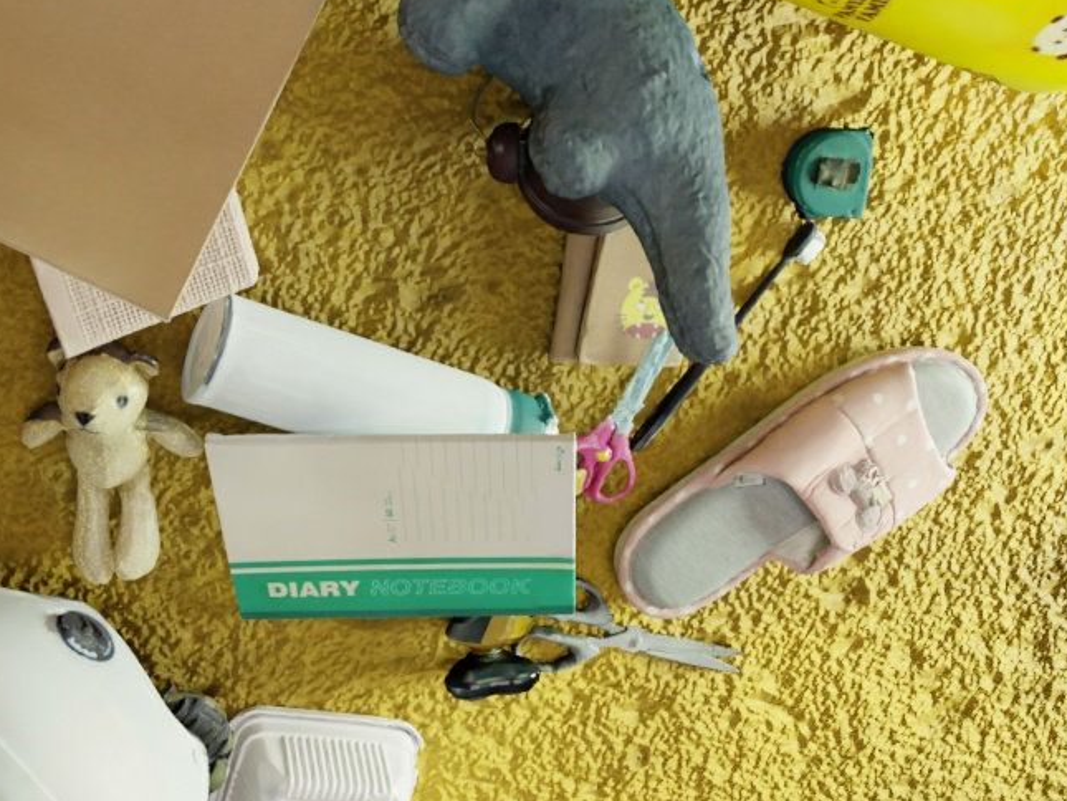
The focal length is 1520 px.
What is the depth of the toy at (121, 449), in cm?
86.2
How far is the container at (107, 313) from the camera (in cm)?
80.7
